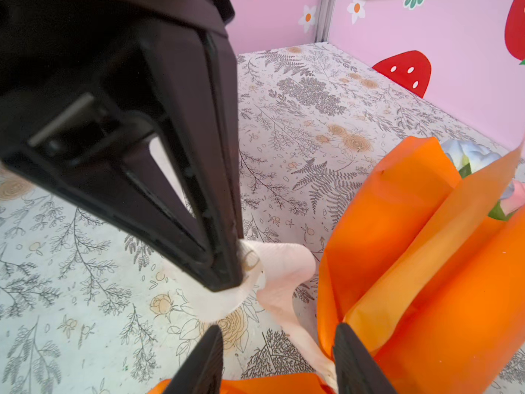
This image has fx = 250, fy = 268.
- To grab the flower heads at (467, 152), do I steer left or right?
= right
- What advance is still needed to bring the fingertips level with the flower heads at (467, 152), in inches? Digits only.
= 8.0
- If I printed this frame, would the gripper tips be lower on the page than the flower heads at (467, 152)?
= yes
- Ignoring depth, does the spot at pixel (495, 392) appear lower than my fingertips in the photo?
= yes
